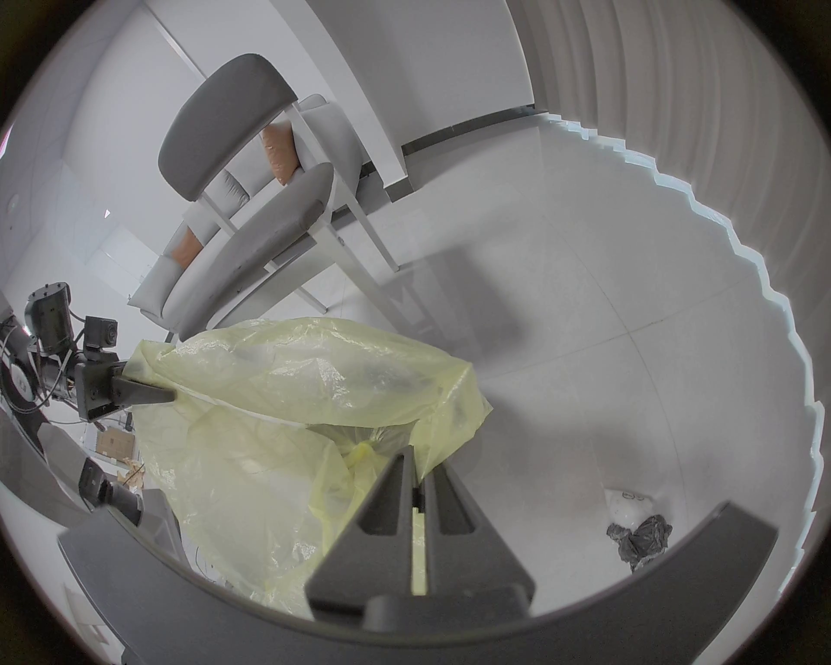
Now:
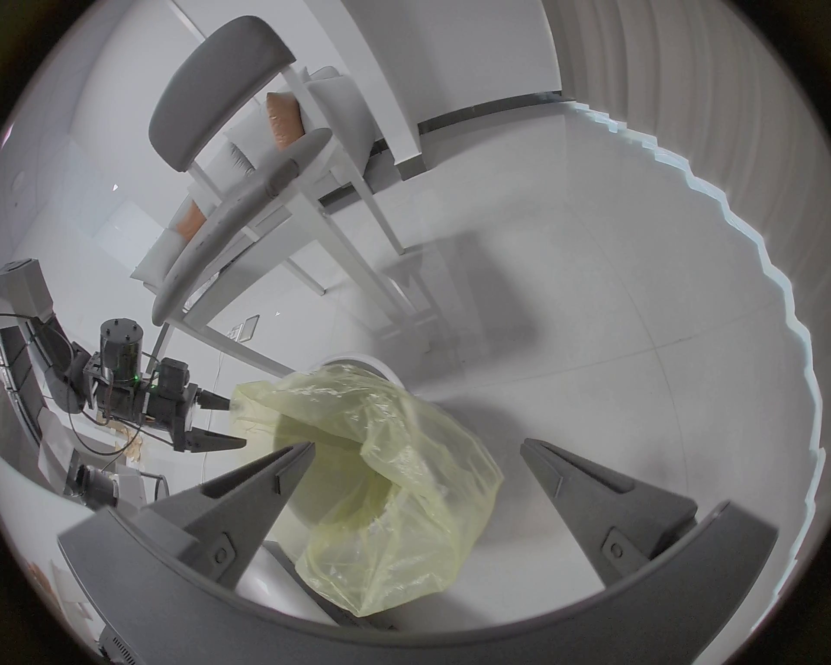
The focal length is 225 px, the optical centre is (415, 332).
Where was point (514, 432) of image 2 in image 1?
[510, 417]
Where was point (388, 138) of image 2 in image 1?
[375, 162]
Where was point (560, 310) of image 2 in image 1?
[540, 309]
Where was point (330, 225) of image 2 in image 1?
[347, 251]
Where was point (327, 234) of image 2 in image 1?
[345, 259]
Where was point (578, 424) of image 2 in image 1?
[565, 405]
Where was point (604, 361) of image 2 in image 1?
[583, 349]
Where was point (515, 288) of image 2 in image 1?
[500, 294]
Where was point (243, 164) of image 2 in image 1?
[237, 191]
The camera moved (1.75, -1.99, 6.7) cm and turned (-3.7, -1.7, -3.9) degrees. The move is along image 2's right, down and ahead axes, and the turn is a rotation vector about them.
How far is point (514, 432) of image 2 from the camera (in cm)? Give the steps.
In image 1: (510, 417)
Lens distortion: too large to triangulate
Depth ≈ 37.5 cm
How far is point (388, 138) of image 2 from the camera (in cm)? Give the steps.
In image 1: (375, 162)
Lens distortion: too large to triangulate
Depth ≈ 82.5 cm
